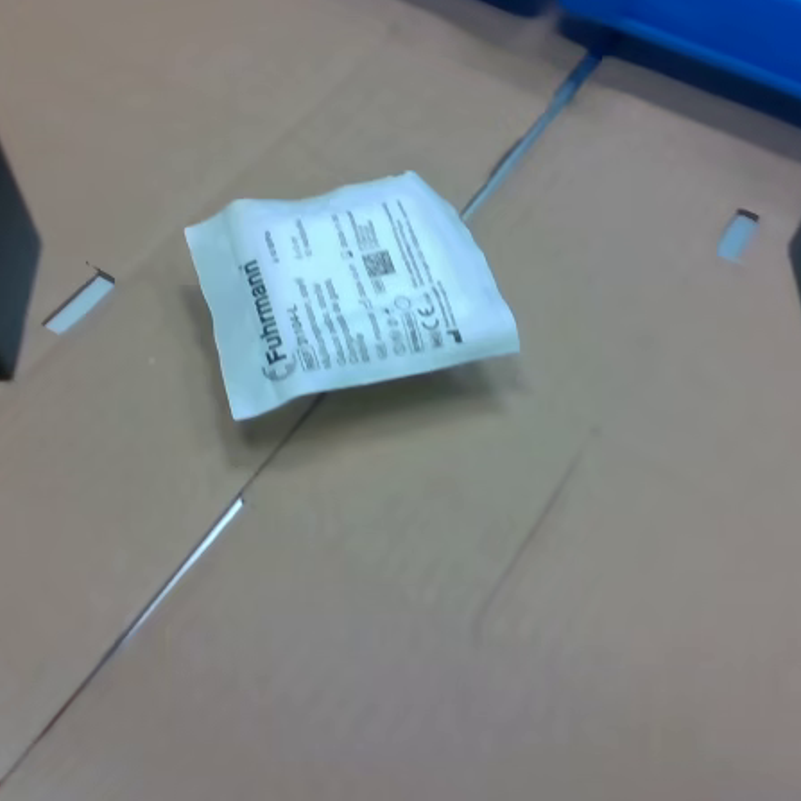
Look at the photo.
check: width of the packet < 4 cm? Return JSON.
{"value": false}
The packet — depth? (in centimetres) Roughly is fine. Return JSON.
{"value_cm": 32}
